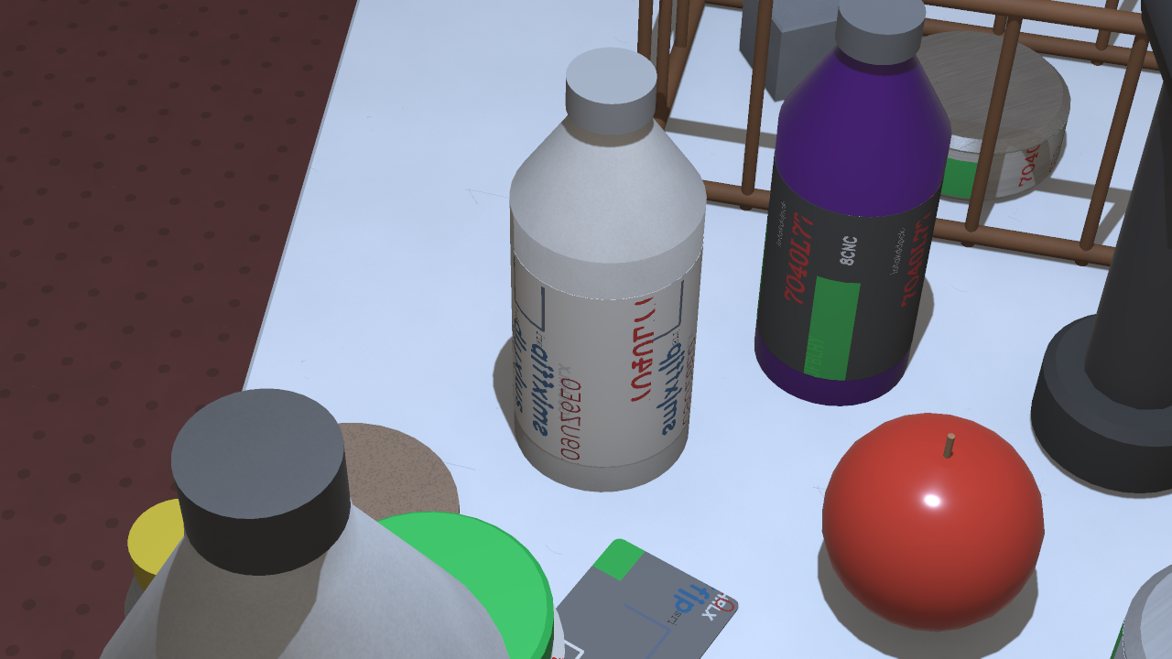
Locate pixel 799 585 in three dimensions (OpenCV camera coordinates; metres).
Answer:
(0.078, 0.093, 0.703)

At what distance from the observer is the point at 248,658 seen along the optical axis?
13.65 inches

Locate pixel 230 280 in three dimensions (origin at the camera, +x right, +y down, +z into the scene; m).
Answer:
(-0.349, -0.048, 1.891)

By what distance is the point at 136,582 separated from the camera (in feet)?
1.937

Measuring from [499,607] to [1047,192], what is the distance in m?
0.404

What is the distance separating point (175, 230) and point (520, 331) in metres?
1.307

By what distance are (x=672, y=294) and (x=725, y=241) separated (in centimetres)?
16.7

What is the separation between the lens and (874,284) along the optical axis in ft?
2.353

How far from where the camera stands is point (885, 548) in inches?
25.52

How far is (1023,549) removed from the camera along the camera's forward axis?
25.65 inches

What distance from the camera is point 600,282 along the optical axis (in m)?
0.653

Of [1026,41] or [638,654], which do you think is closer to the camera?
[638,654]

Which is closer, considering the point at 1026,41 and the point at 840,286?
the point at 840,286

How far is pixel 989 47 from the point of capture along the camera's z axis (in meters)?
0.872

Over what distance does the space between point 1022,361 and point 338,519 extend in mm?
495

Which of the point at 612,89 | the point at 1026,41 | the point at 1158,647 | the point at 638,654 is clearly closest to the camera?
the point at 1158,647

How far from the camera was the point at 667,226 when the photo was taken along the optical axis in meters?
0.650
